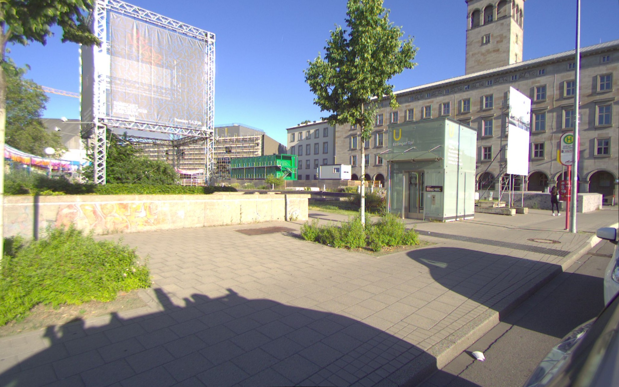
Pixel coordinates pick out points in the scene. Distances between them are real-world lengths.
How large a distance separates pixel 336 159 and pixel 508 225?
66439mm

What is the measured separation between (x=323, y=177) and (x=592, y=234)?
56.6 metres

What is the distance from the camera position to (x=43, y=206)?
22.9 ft

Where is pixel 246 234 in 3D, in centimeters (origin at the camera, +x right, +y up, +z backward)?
(-153, -111, -832)

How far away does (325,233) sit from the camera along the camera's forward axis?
7.77m

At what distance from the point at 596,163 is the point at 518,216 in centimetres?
3925

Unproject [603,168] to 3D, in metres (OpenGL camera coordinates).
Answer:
(39.66, 2.75, -42.60)

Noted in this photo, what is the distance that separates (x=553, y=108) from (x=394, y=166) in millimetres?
45984

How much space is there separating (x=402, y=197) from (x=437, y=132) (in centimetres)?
314

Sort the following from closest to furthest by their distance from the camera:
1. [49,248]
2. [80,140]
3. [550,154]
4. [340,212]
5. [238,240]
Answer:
[49,248]
[238,240]
[340,212]
[80,140]
[550,154]

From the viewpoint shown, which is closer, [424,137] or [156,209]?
[156,209]

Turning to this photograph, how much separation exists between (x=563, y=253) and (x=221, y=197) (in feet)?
29.1

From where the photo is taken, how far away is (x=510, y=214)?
1694 cm

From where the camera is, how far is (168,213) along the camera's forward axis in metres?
8.77

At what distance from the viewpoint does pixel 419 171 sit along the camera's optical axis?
14.6 metres

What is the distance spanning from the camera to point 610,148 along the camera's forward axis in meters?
46.2

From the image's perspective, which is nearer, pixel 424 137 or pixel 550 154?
pixel 424 137

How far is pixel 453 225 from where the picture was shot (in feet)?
38.1

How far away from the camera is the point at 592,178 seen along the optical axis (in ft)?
143

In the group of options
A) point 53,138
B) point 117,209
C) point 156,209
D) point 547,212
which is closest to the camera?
point 117,209

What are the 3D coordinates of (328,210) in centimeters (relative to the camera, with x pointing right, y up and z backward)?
(117, -100, -1646)

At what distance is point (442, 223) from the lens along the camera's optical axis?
12.2 meters

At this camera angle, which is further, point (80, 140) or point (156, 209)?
point (80, 140)
